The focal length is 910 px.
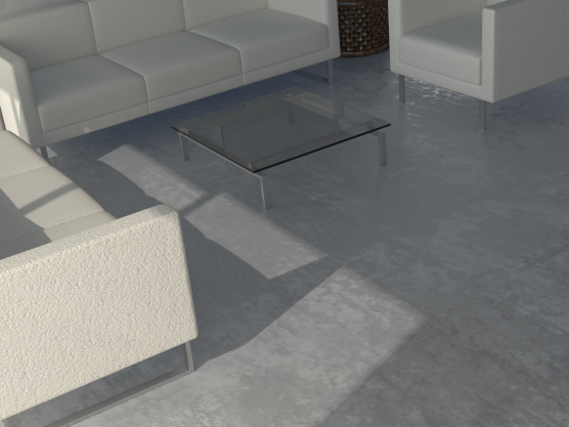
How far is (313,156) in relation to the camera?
14.3 feet

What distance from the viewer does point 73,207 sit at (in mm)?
3201

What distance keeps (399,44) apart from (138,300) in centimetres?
261

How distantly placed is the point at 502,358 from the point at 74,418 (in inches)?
51.8

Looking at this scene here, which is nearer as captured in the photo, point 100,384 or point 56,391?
point 56,391

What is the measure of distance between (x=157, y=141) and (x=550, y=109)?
199 cm

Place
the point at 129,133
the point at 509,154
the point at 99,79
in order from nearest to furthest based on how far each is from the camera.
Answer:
the point at 509,154, the point at 99,79, the point at 129,133

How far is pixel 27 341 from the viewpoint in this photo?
8.04 ft

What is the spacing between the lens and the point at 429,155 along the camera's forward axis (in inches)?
167

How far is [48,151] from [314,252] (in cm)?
193

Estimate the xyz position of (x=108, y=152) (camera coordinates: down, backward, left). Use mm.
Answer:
(-320, -4682, 913)

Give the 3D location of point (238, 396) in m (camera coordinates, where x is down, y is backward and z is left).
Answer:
(0.56, -2.75, 0.14)

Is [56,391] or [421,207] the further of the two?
[421,207]

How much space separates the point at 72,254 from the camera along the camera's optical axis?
8.01 feet

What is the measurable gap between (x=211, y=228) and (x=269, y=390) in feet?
3.79

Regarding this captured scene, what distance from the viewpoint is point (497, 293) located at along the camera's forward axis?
3.14 m

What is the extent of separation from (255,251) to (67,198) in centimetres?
77

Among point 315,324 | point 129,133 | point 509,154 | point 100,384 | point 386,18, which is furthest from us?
point 386,18

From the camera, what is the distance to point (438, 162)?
4.17m

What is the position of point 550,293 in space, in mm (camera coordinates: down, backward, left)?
(270, -3114, -891)

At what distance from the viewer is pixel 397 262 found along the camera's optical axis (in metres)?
3.39

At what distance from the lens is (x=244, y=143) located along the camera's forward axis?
13.4ft

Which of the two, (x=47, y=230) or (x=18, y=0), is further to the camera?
(x=18, y=0)
